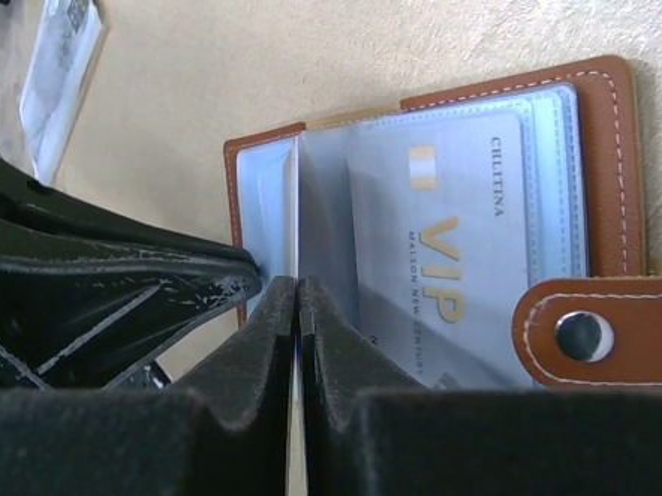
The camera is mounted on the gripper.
(1) From the camera's point of view, is the stud strap at pixel (580, 336) or point (12, 246) farther away?
Solution: point (12, 246)
(2) Need depth of the silver VIP card at pixel (456, 246) from the camera. Round it. Spell it out.
Solution: fifteen centimetres
(3) Looking at this photo, is point (569, 270) or point (86, 168) farther from where the picture was taken?
Solution: point (86, 168)
(4) If I'm looking through this camera, how far away is point (463, 288)? Round it. Spell it out.
Solution: fifteen centimetres
